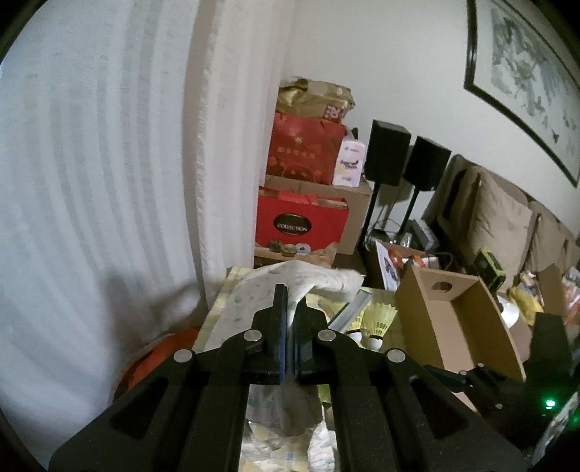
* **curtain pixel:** (109, 182)
